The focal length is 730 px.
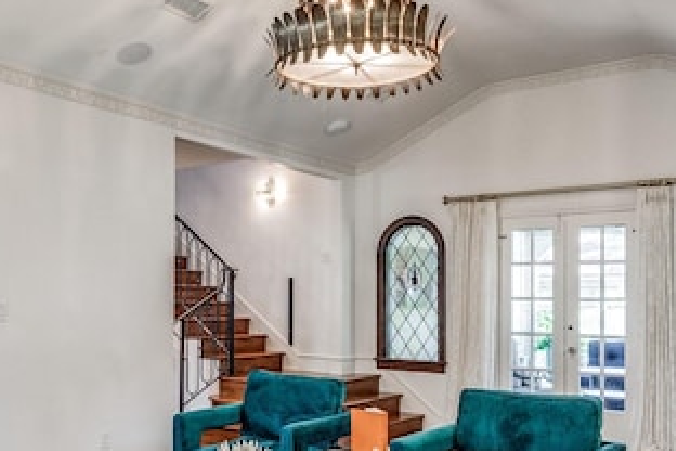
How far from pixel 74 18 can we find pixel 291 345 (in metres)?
4.68

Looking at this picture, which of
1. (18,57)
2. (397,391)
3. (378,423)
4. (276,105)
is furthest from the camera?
(397,391)

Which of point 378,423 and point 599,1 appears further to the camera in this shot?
point 599,1

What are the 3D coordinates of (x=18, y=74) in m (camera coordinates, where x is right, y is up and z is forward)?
(-2.13, 0.99, 4.79)

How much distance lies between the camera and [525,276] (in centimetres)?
724

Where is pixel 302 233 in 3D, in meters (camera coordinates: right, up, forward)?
(-0.43, -0.10, 8.31)

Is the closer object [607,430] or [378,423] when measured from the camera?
[378,423]

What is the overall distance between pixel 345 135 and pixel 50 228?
3329 mm

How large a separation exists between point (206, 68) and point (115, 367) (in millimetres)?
2332

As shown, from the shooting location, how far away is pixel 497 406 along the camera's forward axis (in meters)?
3.86

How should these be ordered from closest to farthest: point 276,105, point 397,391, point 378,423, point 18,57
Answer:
point 378,423 → point 18,57 → point 276,105 → point 397,391

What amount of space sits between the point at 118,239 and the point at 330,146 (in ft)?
9.22

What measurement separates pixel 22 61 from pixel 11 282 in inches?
57.2

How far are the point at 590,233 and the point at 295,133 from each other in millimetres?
2871

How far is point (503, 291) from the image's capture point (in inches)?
288

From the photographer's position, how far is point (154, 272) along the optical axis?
222 inches

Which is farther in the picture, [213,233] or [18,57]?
[213,233]

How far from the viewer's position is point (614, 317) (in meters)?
6.77

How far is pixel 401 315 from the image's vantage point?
783 cm

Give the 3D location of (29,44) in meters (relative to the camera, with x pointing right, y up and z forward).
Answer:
(-1.96, 1.14, 4.59)

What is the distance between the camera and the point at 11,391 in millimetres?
4530

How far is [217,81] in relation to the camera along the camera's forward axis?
18.7ft

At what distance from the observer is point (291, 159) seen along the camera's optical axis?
7.23 meters
